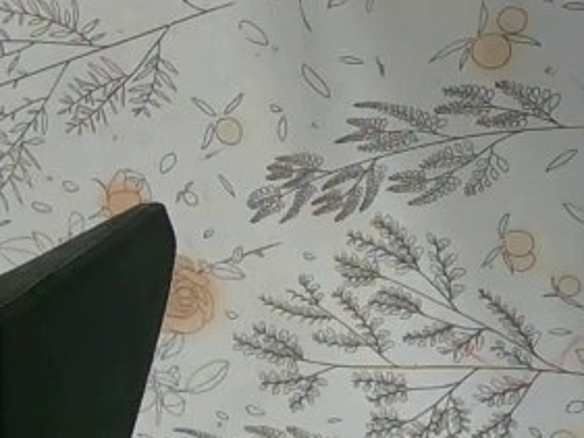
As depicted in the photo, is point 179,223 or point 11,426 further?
point 179,223

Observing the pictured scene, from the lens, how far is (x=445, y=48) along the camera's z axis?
235 millimetres

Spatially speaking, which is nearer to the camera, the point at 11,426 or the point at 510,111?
the point at 11,426

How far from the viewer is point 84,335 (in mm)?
118

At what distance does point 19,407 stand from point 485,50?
0.563ft

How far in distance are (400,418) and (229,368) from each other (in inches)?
2.45

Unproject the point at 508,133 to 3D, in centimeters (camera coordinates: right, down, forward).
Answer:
(6.4, -2.5, 23.6)

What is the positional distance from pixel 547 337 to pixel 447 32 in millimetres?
101

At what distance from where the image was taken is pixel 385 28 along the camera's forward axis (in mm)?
239

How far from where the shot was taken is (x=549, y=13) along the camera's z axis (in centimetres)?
22.1

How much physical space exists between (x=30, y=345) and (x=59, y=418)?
0.045ft

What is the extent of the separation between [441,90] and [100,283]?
0.144m

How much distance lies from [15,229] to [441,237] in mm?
156

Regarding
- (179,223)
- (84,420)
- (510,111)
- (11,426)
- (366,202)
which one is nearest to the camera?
(11,426)

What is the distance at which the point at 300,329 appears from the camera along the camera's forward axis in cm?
28.3

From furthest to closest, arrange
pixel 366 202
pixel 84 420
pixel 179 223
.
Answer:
pixel 179 223
pixel 366 202
pixel 84 420

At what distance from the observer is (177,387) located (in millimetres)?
309

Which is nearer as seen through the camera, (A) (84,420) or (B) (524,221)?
(A) (84,420)

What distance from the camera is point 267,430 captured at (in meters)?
0.302

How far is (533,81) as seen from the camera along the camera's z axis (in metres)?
0.229

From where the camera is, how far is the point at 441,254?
0.256 metres

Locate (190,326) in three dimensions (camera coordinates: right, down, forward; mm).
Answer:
(-35, 37, 298)

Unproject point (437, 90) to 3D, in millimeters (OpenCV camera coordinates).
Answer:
(44, -39, 240)
